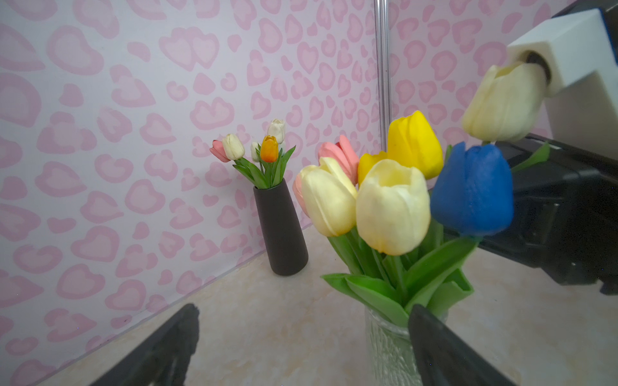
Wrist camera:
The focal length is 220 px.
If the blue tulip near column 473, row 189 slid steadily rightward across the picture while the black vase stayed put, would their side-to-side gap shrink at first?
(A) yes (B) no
(B)
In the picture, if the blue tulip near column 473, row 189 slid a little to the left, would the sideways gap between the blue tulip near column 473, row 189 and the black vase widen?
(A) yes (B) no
(B)
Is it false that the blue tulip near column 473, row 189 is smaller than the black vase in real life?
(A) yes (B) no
(B)
